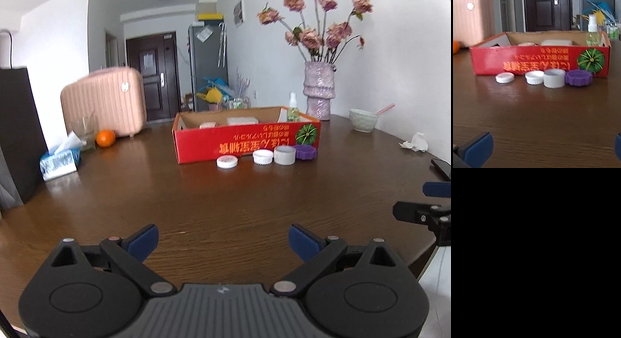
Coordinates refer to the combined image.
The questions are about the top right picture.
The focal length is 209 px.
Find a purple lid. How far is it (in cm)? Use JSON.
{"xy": [579, 77], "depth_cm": 39.1}
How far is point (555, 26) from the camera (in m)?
4.902
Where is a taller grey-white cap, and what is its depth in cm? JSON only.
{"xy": [554, 78], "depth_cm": 39.4}
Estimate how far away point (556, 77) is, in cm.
39.3
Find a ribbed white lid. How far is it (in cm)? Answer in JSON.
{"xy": [535, 77], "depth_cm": 41.7}
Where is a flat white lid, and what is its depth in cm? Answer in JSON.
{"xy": [505, 78], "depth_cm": 43.3}
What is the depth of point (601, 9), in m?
2.565
